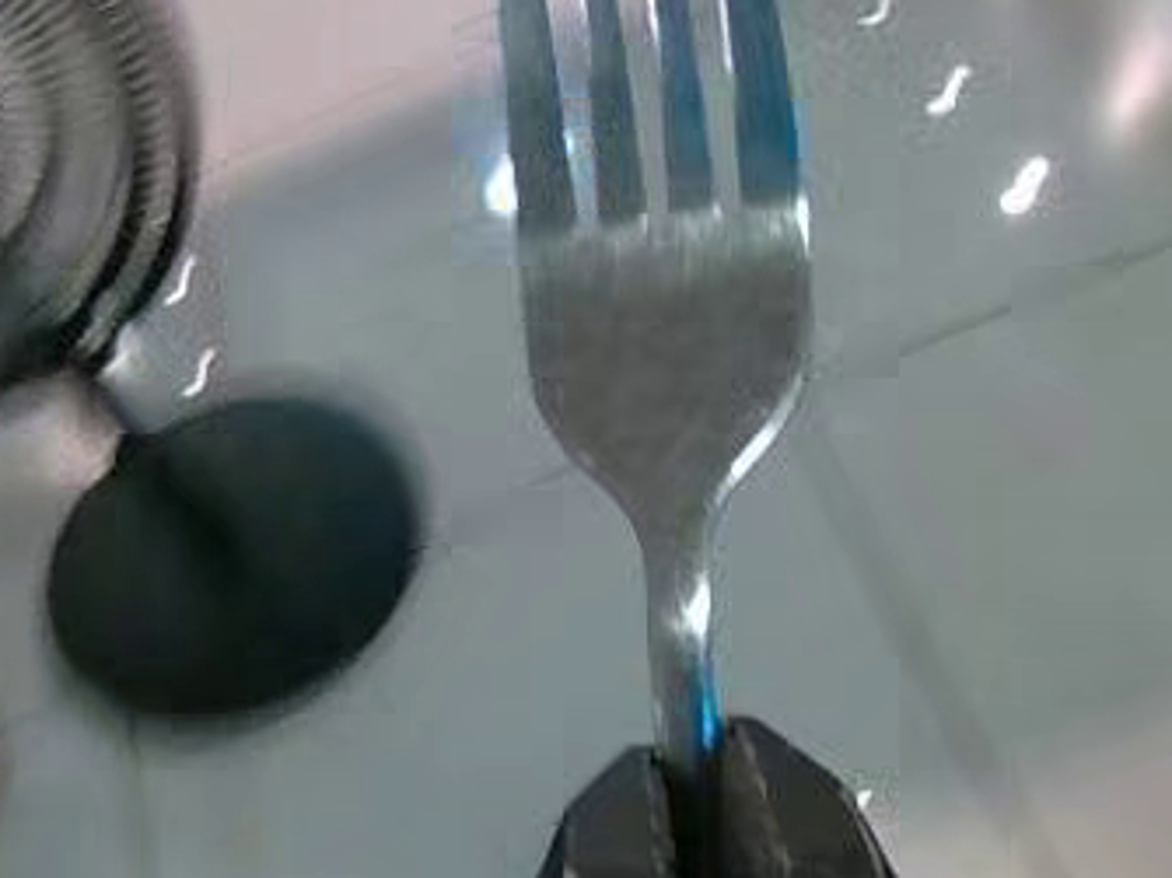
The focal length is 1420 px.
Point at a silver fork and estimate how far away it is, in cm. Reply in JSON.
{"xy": [669, 313], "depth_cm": 11.6}
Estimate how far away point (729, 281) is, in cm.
11.5
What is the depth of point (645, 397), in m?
0.115
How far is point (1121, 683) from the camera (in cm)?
86.6
